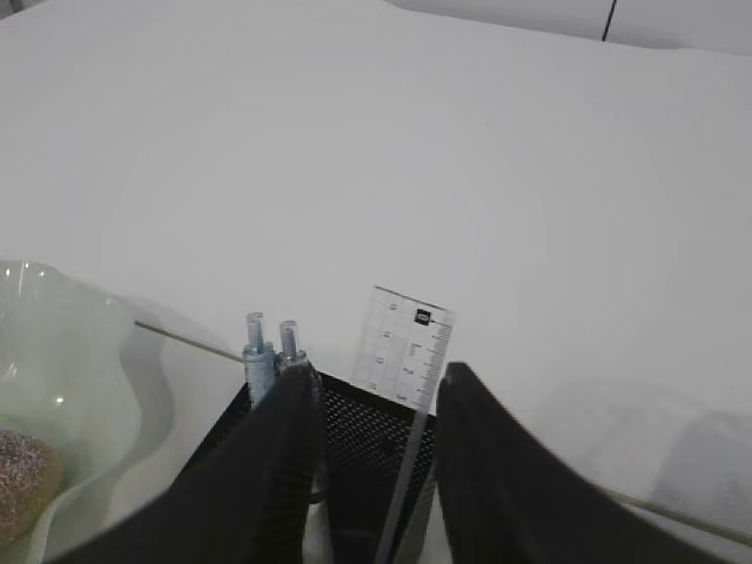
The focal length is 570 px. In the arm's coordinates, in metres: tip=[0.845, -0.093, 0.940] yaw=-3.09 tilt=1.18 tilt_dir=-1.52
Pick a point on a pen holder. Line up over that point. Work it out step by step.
Pen holder: at (354, 451)
Going straight down, the gripper lands at: (366, 556)
Gap right in the picture ≈ -0.004 m
Gap up in the picture ≈ 0.027 m
Picture right, in the arm's axes = (cos(yaw), sin(yaw)) = (cos(-3.09), sin(-3.09)) = (-0.999, -0.052)
Picture up, in the arm's axes = (-sin(yaw), cos(yaw)) = (0.052, -0.999)
Move = gap right × picture right + gap up × picture up = -0.004 × (-0.999, -0.052) + 0.027 × (0.052, -0.999) = (0.005, -0.027) m
New position = tip + move = (0.845, -0.093) + (0.005, -0.027) = (0.850, -0.120) m
Distance to move = √(0.005² + (-0.027)²) = 0.027 m
Lined up already (within 0.02 m)? 0.027 ≥ 0.02, so no
